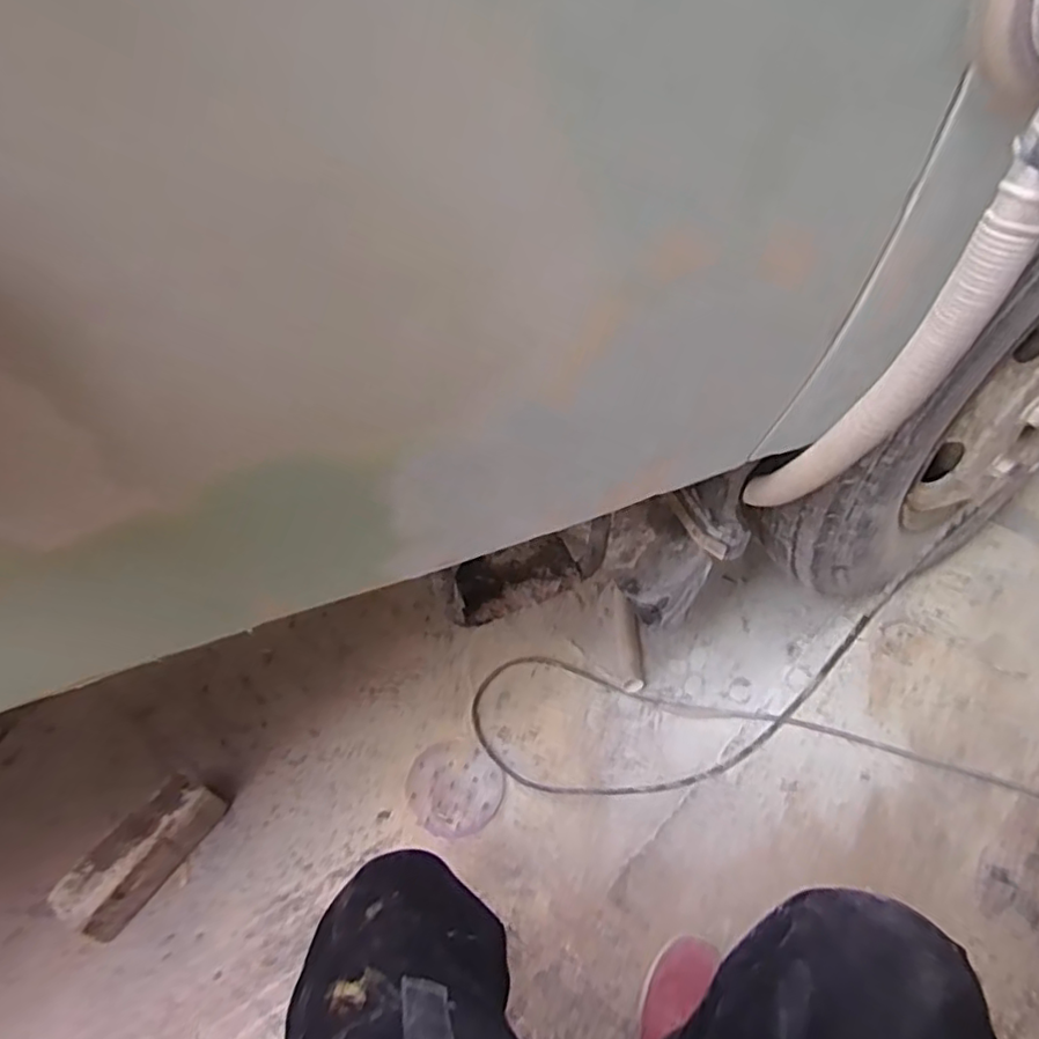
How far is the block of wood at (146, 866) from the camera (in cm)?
98.9
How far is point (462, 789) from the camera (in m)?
1.013
